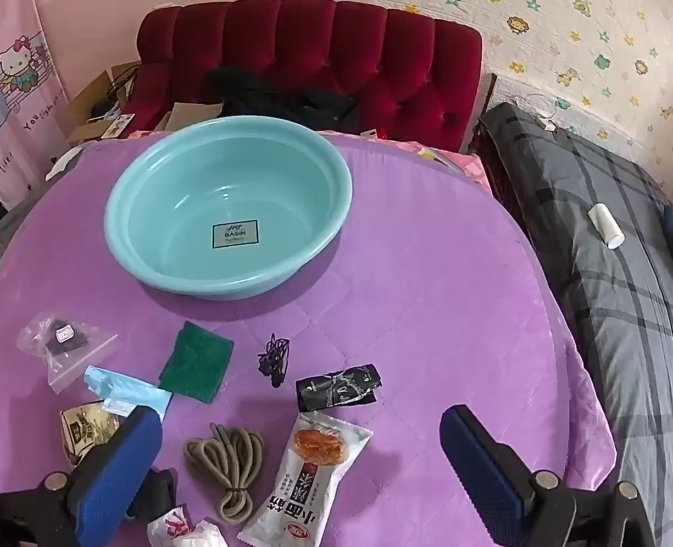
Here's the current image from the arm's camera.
Find out if the point at (x=83, y=122) is farther than 61 centimeters from the camera
Answer: yes
Find out if the round turquoise plastic basin at (x=228, y=204) is farther than 84 centimeters from the camera
Answer: no
Find out if the dark-red tufted velvet sofa at (x=310, y=56) is farther than 200 centimeters from the camera
Answer: no
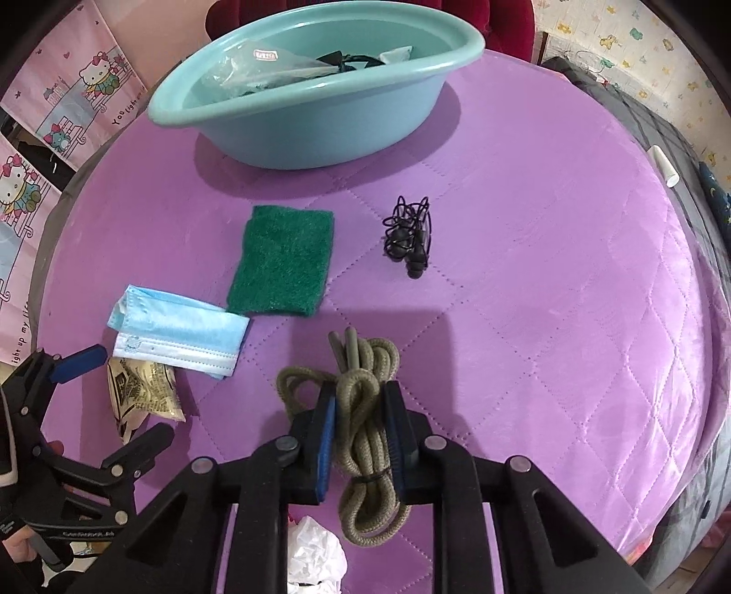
Find out if the point at (x=479, y=154) is farther than 9.2 centimeters from the camera
Answer: yes
Find out if the point at (x=459, y=344) is farther than 20 centimeters from the camera
Answer: no
Find out if the point at (x=601, y=277) is farther than 7 centimeters from the camera
Answer: yes
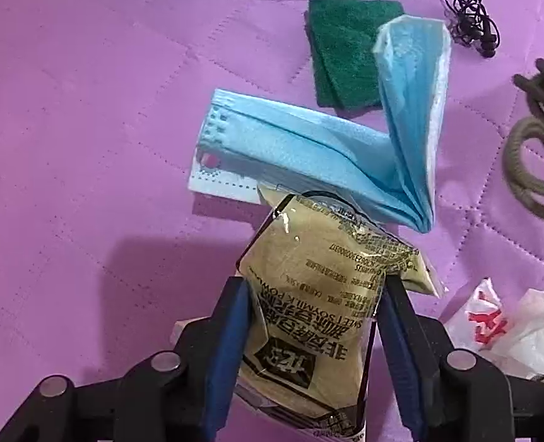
Find out if the crinkled yellow-green foil sachet at (x=311, y=313) is farther than 20 centimeters from the camera
Answer: no
Find out if the point at (x=300, y=104) is farther than 10 centimeters from the camera
Answer: yes
Find out if the point at (x=406, y=264) is farther than 30 centimeters from the camera
Answer: no
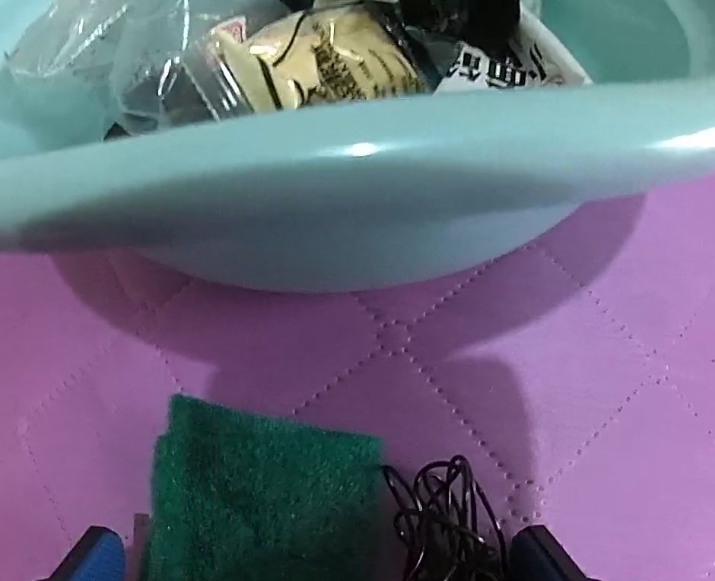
Find out if the teal basin at (x=328, y=172) is farther than 2.2 centimeters from the camera
Answer: yes
Find out if the point at (x=115, y=98) is farther than 6.4 centimeters from the camera
Answer: yes
Find out if the point at (x=390, y=433) is farther than 20 centimeters from the camera
Answer: no
